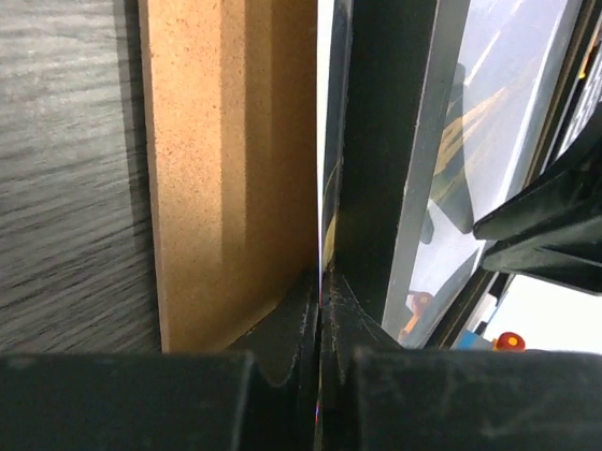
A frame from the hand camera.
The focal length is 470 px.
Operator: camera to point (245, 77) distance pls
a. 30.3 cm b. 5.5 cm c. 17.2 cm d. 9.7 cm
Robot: d
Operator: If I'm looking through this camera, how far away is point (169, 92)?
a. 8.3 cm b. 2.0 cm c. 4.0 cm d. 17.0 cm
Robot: a
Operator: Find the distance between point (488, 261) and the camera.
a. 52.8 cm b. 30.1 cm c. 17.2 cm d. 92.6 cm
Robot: b
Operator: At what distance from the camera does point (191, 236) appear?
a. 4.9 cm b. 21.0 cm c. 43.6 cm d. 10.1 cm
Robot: d
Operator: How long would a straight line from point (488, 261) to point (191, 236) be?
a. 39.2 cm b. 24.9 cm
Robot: b
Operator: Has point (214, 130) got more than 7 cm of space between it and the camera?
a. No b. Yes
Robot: b
